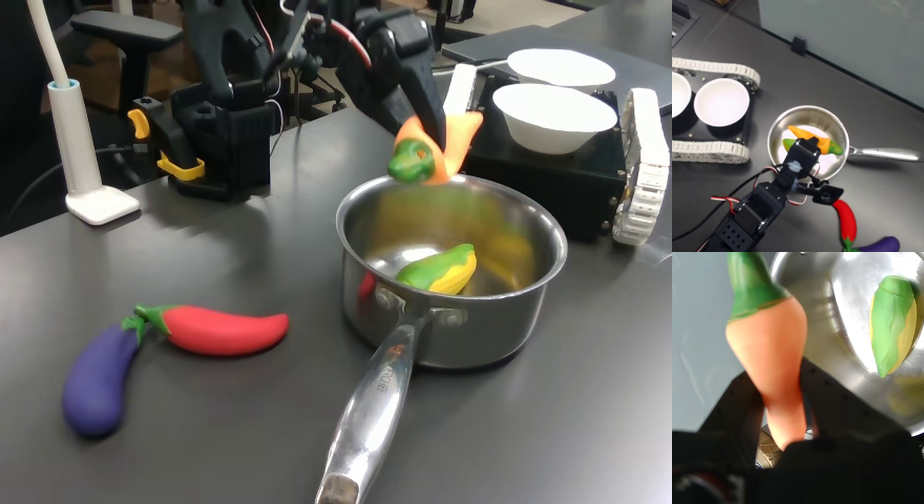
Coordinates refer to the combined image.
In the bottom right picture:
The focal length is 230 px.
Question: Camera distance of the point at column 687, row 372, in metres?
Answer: about 0.419 m

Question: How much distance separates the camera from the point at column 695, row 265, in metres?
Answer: about 0.373 m

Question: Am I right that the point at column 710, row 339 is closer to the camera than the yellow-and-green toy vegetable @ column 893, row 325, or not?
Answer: no

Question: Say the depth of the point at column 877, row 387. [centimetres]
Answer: about 27.9 cm

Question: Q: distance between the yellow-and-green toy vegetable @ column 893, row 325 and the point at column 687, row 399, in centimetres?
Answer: about 41.3 cm

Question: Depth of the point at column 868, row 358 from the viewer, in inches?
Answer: about 11.4 in

